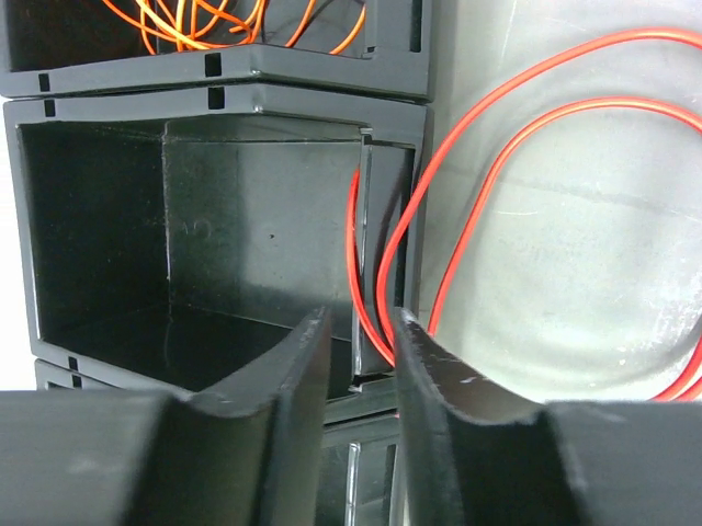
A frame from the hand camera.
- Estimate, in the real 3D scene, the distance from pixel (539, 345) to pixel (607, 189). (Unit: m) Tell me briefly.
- Around 0.069 m.
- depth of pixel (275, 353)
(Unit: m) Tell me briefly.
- Its depth is about 0.101 m.
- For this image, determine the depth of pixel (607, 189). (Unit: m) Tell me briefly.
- Roughly 0.162 m from the viewpoint.
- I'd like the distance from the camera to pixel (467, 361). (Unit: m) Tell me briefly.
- 0.197 m, roughly.
